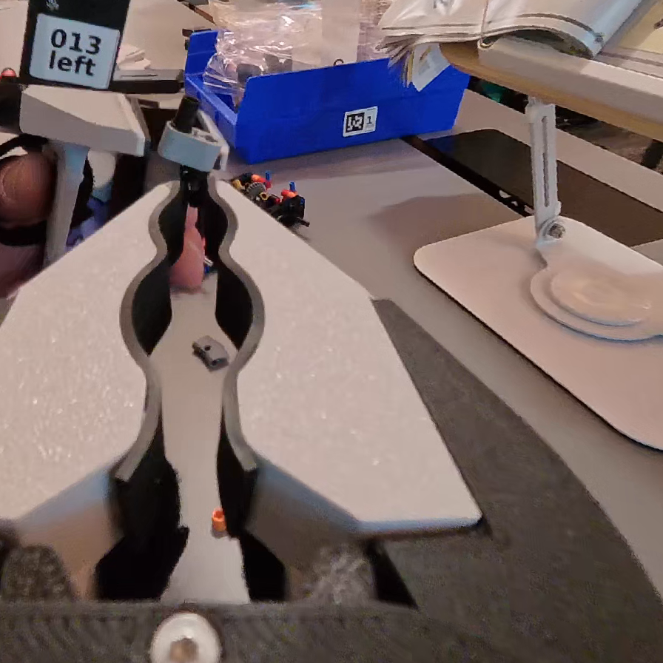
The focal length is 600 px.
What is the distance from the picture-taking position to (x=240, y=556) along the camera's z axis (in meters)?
0.309

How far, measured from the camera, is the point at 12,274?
0.249 metres

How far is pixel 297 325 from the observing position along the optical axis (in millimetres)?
92

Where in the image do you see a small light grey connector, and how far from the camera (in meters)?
[192,146], 0.140 meters

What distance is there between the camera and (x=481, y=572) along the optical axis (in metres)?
0.068

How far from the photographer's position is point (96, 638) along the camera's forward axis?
2.02 inches

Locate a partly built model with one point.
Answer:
(274, 197)

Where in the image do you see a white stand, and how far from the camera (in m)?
(621,331), 0.459 m

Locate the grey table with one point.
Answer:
(653, 553)

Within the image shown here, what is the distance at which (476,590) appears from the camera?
67 millimetres

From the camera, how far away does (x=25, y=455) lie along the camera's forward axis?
0.066m
